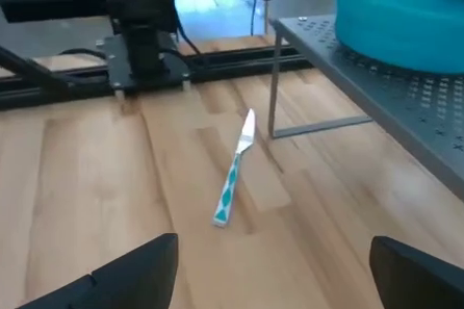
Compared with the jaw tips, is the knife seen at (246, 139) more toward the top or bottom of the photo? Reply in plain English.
The knife seen at (246, 139) is closer to the top edge than the jaw tips.
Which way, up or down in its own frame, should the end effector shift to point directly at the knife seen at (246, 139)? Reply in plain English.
In the tool frame, pointing straight at the knife seen at (246, 139) requires the gripper to move down.
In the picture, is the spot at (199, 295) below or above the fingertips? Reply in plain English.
In the picture, the spot at (199, 295) is below the fingertips.
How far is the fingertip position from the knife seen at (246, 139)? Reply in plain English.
The gap from the gripper tips to the knife seen at (246, 139) is around 14.2 in.
